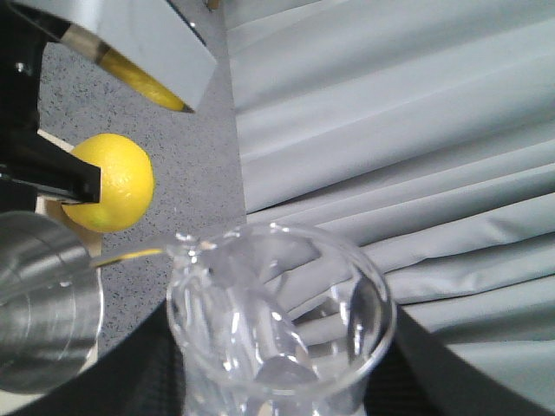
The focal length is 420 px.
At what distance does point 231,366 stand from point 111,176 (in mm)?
216

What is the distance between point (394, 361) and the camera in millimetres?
85

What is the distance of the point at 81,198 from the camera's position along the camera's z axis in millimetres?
200

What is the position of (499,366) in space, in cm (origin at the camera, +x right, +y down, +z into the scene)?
(25.2, 19.2, 49.3)

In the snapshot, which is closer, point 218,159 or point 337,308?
point 337,308

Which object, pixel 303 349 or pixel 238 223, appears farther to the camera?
pixel 238 223

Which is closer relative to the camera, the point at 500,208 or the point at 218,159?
the point at 500,208

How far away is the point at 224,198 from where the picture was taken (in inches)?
24.61

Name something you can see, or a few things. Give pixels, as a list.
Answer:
- small clear glass beaker (278, 338)

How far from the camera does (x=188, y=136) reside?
575 mm

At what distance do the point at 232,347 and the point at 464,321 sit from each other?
1.560ft

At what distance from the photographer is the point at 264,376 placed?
0.118 m

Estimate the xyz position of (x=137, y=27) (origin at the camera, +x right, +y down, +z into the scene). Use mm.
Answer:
(-38, -45, 113)

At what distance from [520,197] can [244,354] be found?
529 mm

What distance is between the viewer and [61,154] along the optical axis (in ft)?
0.585

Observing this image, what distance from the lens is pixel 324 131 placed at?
0.685 m

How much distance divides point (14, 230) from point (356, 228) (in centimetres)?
51.5

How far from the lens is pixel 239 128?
749mm
